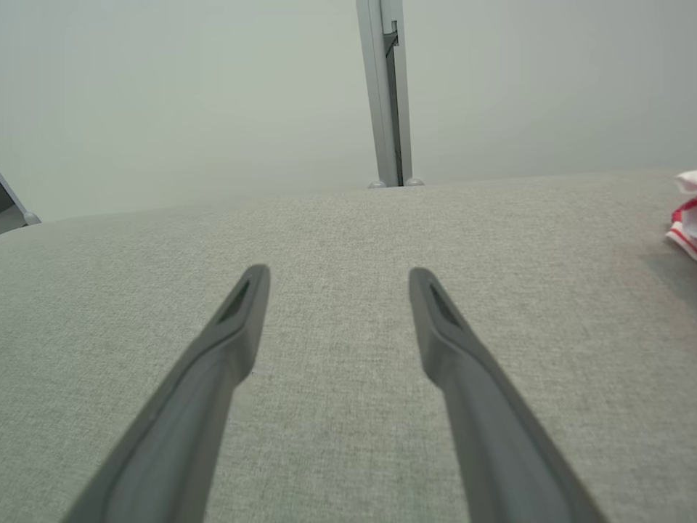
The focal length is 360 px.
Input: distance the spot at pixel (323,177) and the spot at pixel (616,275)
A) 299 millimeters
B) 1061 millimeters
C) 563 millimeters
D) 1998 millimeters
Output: C
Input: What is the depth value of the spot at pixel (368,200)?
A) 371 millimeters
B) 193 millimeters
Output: A
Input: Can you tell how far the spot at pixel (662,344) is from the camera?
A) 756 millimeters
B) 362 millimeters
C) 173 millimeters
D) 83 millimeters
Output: C
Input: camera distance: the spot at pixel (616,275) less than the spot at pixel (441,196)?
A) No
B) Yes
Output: B
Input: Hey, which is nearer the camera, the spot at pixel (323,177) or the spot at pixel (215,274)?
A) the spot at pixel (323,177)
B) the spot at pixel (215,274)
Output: B
